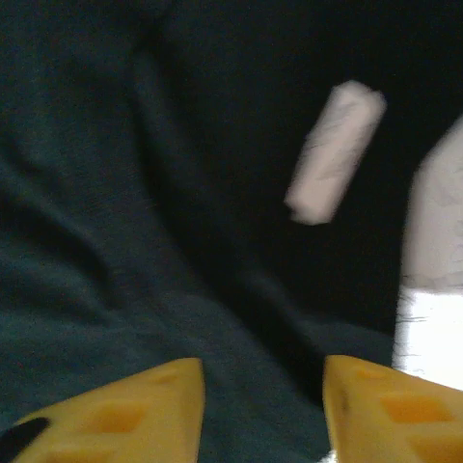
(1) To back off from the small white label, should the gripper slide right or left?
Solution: left
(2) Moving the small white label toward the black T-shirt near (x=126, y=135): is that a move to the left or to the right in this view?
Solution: left
